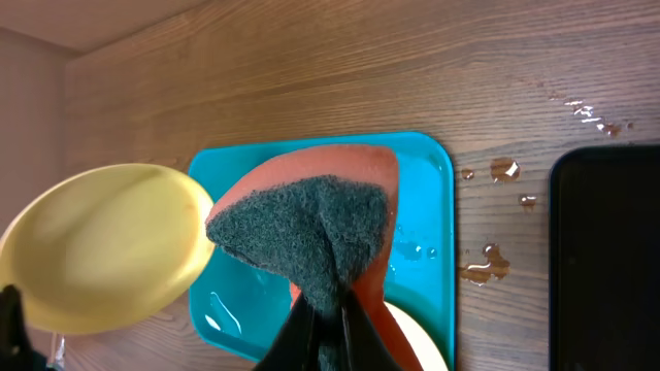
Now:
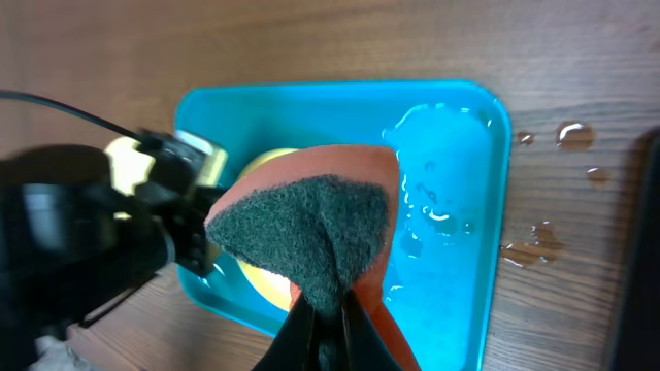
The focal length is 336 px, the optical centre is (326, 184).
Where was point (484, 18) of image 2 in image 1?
[424, 81]
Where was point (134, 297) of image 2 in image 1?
[148, 340]
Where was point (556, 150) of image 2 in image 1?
[492, 183]
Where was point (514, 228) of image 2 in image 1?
[468, 251]
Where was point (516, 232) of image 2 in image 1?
[470, 254]
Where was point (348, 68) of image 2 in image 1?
[324, 126]
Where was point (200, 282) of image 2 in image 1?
[209, 322]
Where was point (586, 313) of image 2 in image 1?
[536, 323]
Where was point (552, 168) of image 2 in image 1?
[491, 197]
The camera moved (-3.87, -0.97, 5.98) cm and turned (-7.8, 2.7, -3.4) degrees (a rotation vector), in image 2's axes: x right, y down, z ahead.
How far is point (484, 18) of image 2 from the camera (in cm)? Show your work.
In image 1: (424, 81)
Lens distortion: small
With the camera's turn undone = (424, 81) rotated by (7.8, -2.7, 3.4) degrees = (419, 36)
Parallax in x = 419 - 484 = -65 px
Pixels from centre = 419 - 326 = 93 px
Depth = (focal length * move right - pixels from centre * move ahead) / parallax = (336 * (-3.87) - 93 * 5.98) / (-65) = (-1300.32 - 556.14) / (-65) = -1856.46 / (-65) = 28.6 cm
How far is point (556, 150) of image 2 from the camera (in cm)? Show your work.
In image 1: (492, 183)
Lens distortion: small
With the camera's turn undone = (492, 183) rotated by (7.8, -2.7, 3.4) degrees = (475, 147)
Parallax in x = 475 - 556 = -81 px
Pixels from centre = 475 - 326 = 149 px
Depth = (focal length * move right - pixels from centre * move ahead) / parallax = (336 * (-3.87) - 149 * 5.98) / (-81) = (-1300.32 - 891.02) / (-81) = -2191.34 / (-81) = 27.1 cm
